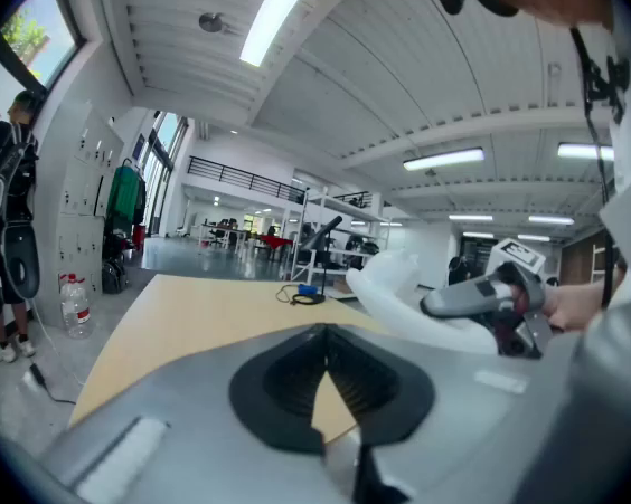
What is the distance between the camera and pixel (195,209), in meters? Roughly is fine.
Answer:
The depth is 5.01 m.
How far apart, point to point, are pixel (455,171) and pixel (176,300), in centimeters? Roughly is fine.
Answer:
approx 367 cm
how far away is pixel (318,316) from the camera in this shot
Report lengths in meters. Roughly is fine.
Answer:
Roughly 0.69 m from the viewpoint.
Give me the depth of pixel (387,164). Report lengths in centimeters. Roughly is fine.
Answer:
It's roughly 265 cm from the lens.
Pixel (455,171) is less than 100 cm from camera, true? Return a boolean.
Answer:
False
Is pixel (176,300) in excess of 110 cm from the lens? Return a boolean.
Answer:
False
